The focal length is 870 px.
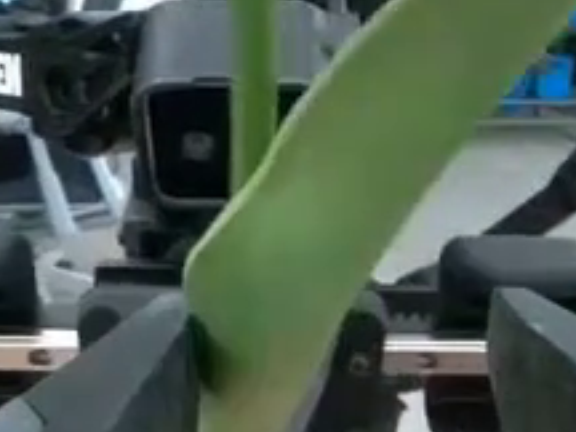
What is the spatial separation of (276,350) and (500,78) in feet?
0.140

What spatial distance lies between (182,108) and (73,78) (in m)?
0.143

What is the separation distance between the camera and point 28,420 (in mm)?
72

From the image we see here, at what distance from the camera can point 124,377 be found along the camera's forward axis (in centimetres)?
8.0

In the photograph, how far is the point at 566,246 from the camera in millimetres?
240

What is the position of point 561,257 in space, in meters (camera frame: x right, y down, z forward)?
(0.073, 0.011, 0.234)

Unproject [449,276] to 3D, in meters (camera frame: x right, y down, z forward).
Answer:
(0.043, 0.016, 0.232)

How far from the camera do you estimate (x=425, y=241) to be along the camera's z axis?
3.874 meters

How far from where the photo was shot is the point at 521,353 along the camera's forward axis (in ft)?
0.315

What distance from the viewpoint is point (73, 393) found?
0.077 meters

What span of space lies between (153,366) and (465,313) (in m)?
0.164

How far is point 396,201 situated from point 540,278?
14.8 cm

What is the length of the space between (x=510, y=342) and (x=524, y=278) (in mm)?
133

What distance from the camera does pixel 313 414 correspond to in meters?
0.222

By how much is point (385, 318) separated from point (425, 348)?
0.020 m

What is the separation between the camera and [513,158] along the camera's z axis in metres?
5.240

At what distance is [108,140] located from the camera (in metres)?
0.340

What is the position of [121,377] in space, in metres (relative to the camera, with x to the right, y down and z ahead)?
(-0.015, 0.015, 0.080)
